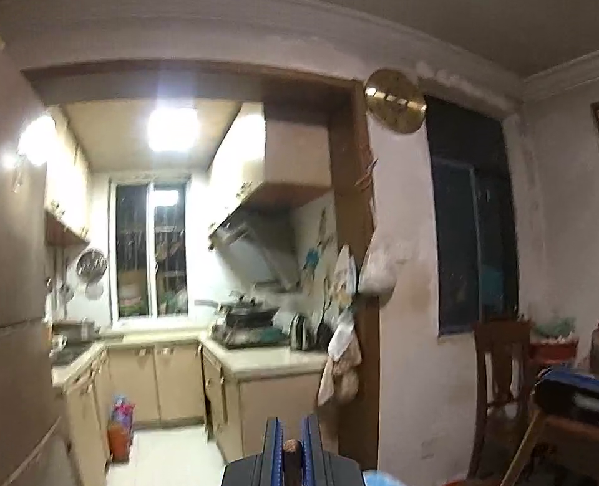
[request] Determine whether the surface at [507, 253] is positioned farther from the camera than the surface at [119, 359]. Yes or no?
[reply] No.
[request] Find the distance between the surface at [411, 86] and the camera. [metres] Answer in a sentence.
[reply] By my estimate, the surface at [411, 86] is 1.83 m from the camera.
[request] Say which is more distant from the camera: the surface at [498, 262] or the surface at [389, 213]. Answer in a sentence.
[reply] Ranking the surface at [498, 262] and the surface at [389, 213] by depth, the farther comes out as the surface at [498, 262].
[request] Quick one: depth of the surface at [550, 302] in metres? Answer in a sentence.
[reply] The camera is separated from the surface at [550, 302] by 2.08 m.
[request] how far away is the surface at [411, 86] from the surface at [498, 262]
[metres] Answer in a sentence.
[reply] Measured point to point, the surface at [498, 262] and the surface at [411, 86] are 1.17 m apart.
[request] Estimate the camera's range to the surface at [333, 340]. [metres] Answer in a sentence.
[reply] In this image, the depth of the surface at [333, 340] is roughly 1.71 m.
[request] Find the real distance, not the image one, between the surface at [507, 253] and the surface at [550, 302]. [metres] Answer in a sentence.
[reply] The distance separating the surface at [507, 253] and the surface at [550, 302] is roughly 0.43 m.
